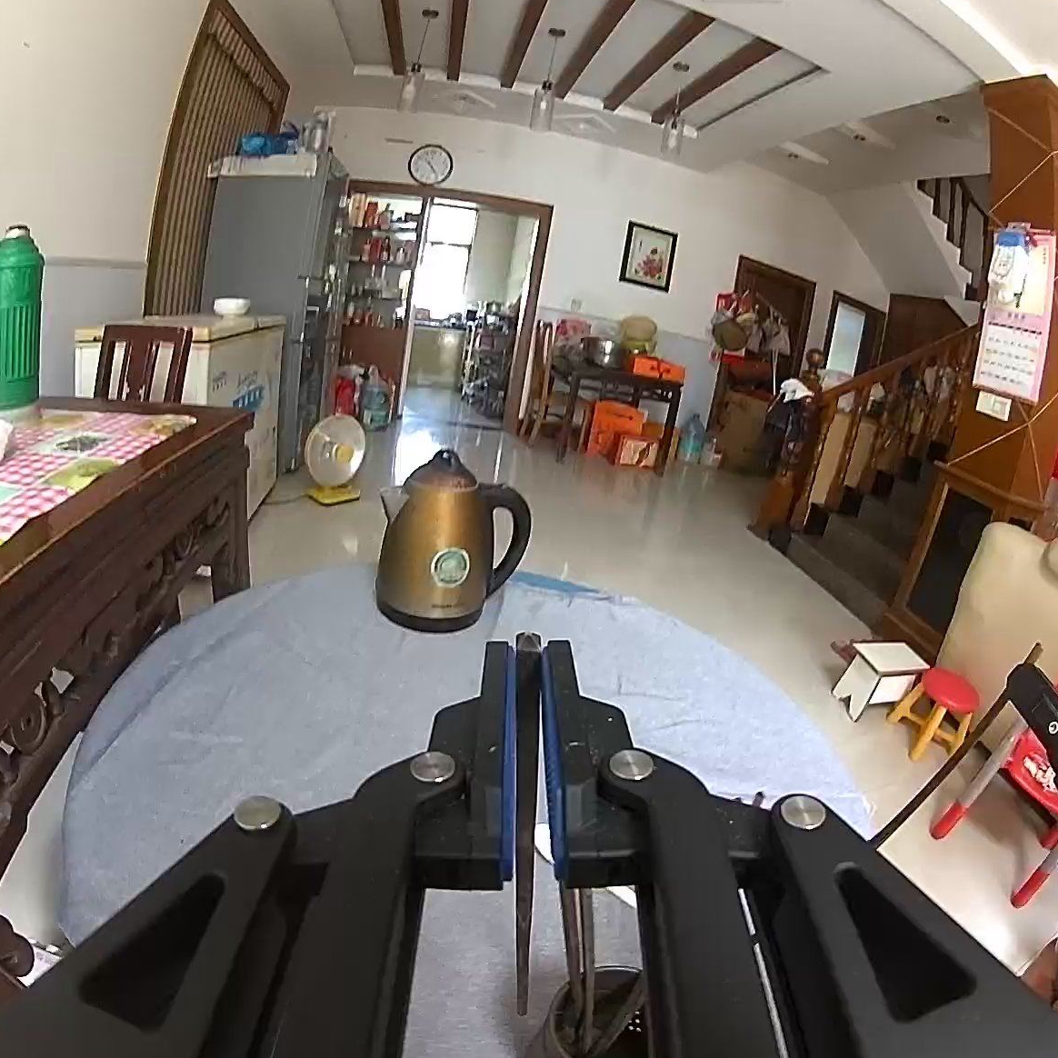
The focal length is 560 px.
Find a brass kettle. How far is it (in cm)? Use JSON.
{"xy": [435, 564], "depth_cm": 70.9}
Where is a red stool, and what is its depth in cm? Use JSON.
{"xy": [951, 692], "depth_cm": 136.8}
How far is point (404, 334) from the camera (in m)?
4.38
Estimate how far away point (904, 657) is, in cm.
159.5
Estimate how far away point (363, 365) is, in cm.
424.9
